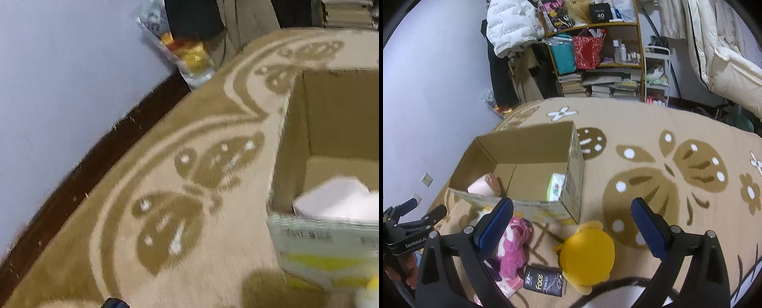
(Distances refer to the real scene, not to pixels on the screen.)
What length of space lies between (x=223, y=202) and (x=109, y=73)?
988 millimetres

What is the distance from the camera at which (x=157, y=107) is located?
1365mm

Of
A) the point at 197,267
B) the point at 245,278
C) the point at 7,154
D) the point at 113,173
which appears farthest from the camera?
the point at 7,154

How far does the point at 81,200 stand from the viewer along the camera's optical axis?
115.8cm

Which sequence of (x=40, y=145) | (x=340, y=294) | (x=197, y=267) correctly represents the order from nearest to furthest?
(x=340, y=294), (x=197, y=267), (x=40, y=145)

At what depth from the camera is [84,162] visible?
116.0cm

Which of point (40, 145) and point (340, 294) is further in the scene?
point (40, 145)

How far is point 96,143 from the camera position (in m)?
1.207

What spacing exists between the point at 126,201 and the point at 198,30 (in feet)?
2.906

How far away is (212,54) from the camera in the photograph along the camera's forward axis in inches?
46.54

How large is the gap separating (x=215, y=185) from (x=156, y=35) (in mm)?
941

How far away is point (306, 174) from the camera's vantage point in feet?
0.955

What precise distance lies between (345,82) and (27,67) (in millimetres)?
993

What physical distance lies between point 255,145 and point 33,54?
0.895 m

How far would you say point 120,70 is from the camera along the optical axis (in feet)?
3.911

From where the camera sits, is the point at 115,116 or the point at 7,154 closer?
the point at 7,154

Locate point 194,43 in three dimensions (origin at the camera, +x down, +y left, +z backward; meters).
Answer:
(-0.420, -0.001, -1.153)

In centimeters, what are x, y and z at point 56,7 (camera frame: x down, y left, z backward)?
(-50.7, 47.6, -93.0)

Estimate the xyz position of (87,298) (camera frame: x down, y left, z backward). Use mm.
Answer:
(142, 113, -294)

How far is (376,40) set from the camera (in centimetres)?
47.3

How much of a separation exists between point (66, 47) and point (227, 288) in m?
1.021

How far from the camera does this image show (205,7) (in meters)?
1.040
